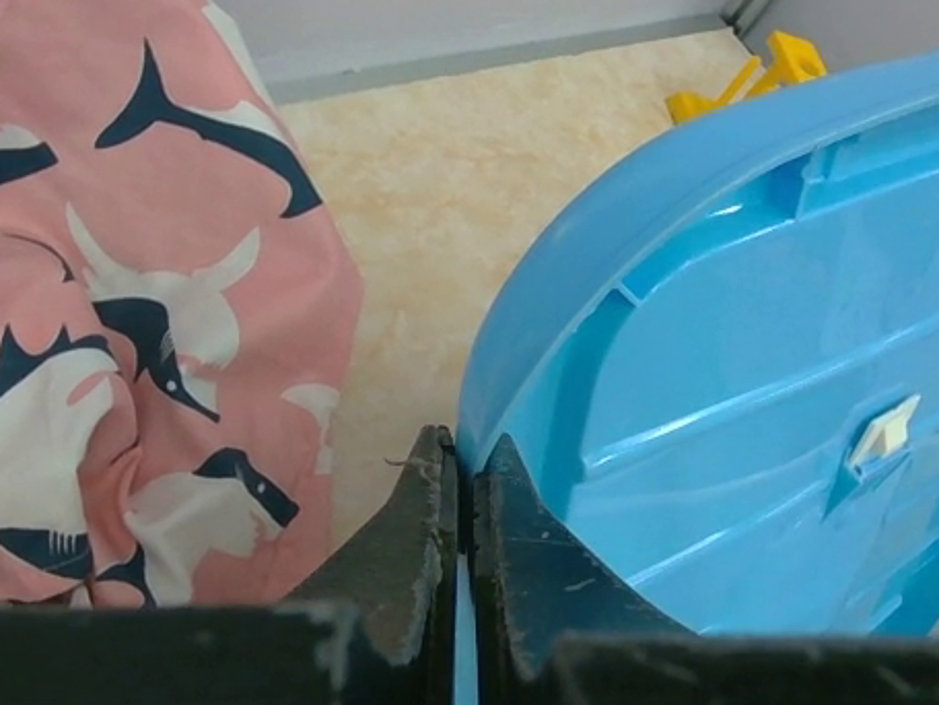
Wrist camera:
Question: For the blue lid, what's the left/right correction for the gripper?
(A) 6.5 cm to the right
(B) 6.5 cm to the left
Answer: A

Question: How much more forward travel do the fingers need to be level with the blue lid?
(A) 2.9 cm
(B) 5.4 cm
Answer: A

